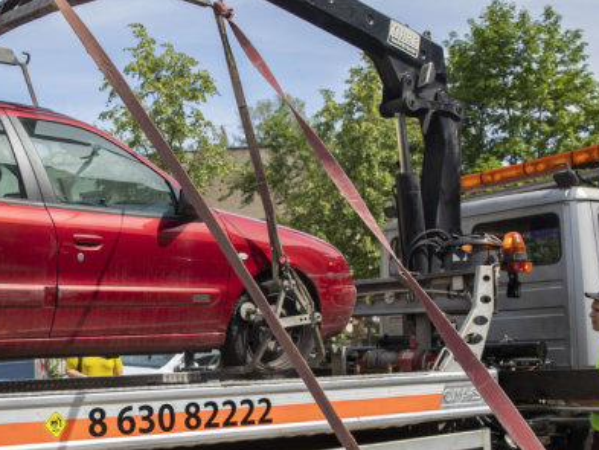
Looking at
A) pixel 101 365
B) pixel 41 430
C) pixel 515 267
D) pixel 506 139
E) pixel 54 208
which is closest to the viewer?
pixel 41 430

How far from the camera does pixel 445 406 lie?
5866mm

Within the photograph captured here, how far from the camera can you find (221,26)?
464cm

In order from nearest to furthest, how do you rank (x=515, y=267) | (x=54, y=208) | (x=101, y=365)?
(x=54, y=208)
(x=515, y=267)
(x=101, y=365)

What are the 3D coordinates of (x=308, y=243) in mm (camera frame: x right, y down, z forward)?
(47, 108, 5830)

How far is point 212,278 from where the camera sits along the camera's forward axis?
5.30 metres

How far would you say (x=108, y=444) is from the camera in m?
4.12

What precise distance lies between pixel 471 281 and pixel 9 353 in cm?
322

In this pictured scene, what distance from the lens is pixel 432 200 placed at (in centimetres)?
740

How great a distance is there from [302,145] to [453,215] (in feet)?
49.2

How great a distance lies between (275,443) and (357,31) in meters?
2.98

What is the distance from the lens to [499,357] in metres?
7.37

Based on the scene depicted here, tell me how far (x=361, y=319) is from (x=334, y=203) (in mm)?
12445

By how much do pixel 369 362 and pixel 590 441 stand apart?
156cm

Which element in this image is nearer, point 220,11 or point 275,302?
point 220,11

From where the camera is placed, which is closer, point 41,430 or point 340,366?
point 41,430

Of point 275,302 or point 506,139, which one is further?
point 506,139

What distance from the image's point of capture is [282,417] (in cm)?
481

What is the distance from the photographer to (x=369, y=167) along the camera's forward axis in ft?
67.9

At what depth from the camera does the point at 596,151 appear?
7935mm

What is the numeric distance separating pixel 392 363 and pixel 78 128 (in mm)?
3056

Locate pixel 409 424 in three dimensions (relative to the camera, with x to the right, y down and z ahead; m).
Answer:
(0.62, 1.14, 5.72)

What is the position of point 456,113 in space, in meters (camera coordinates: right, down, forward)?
(1.12, -0.80, 7.47)
